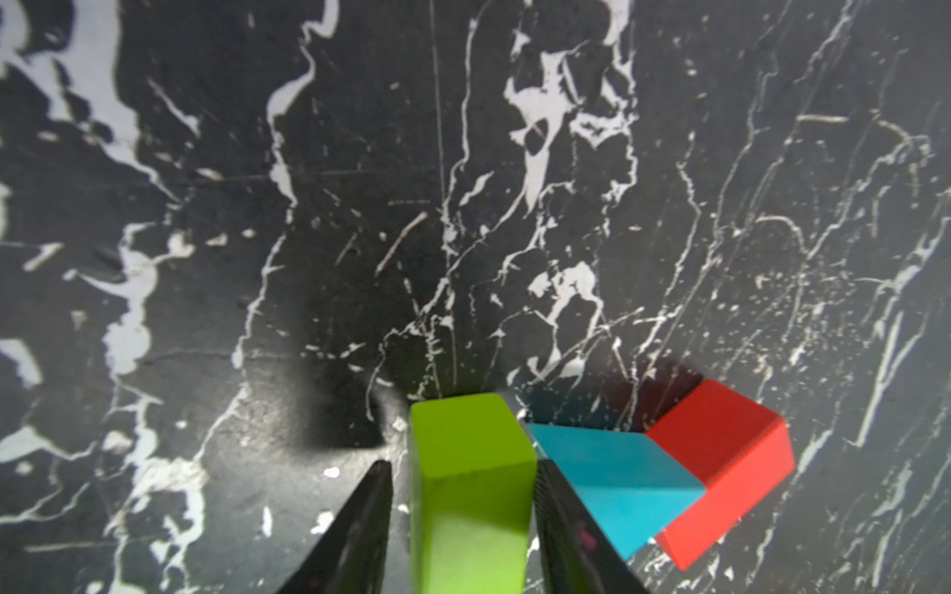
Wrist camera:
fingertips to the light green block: 1.8 cm
